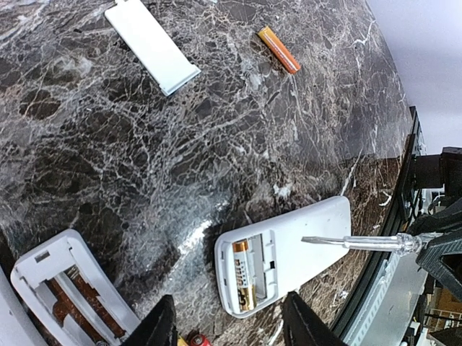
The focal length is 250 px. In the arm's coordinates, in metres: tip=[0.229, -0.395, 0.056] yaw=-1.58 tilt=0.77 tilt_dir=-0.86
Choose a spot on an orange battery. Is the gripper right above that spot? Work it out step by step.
Orange battery: pixel (267, 35)
Where the gripper would land: (185, 277)
Offset right in the picture ≈ 0.061 m
Offset up in the picture ≈ 0.159 m
Picture right, in the arm's axes = (cos(yaw), sin(yaw)) = (cos(-1.58), sin(-1.58)) = (-0.009, -1.000)
Picture up, in the arm's axes = (-sin(yaw), cos(yaw)) = (1.000, -0.009)
Move = offset right · picture right + offset up · picture up = 0.061 · (-0.009, -1.000) + 0.159 · (1.000, -0.009) = (0.158, -0.062) m
New position = tip + move = (0.229, -0.395) + (0.158, -0.062) = (0.387, -0.457) m
Length of the move = √(0.158² + (-0.062)²) = 0.170 m
Lined up (within 0.02 m)? 0.170 ≥ 0.02, so no
